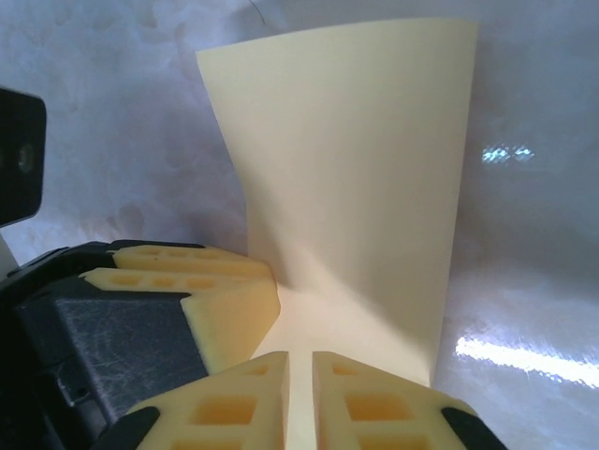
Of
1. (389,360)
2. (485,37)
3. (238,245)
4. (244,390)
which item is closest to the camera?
(244,390)

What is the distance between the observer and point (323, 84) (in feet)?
0.387

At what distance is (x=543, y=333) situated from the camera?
102 millimetres

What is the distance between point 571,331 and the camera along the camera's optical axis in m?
0.098

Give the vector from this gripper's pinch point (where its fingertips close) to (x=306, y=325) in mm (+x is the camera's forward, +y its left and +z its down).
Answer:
(55, -2, 4)

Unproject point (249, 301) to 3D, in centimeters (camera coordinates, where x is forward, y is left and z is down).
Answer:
(12.9, 1.8, 2.5)

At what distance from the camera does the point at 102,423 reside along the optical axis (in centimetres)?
10.2

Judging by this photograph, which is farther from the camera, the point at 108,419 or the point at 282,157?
the point at 282,157

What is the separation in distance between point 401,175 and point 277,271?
0.065 m

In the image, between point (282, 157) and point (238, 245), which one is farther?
point (238, 245)

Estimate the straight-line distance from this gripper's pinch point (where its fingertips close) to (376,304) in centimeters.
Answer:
4.3

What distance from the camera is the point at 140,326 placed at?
103 mm

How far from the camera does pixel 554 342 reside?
10.1 cm

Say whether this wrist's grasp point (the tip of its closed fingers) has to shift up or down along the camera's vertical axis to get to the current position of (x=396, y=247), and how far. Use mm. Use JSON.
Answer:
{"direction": "up", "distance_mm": 29}

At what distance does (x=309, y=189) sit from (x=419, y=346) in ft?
0.214

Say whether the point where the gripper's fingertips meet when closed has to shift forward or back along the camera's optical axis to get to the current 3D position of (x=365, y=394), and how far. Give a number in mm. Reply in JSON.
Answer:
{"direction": "back", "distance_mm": 24}

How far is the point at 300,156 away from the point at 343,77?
0.030 m

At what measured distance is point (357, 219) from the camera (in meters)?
0.123

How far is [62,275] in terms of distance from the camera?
132mm

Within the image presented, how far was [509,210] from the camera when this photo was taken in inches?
3.90

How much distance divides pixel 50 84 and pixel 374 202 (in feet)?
0.685

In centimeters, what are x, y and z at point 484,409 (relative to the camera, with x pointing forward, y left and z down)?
(11.7, -5.9, 5.8)

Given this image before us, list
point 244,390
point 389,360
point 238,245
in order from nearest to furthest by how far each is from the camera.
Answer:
point 244,390 < point 389,360 < point 238,245

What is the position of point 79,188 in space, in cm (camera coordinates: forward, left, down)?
(22.4, 13.5, -2.5)

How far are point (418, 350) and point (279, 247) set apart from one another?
0.205 feet

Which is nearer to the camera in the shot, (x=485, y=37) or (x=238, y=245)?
(x=485, y=37)

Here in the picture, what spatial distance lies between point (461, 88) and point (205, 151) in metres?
0.102
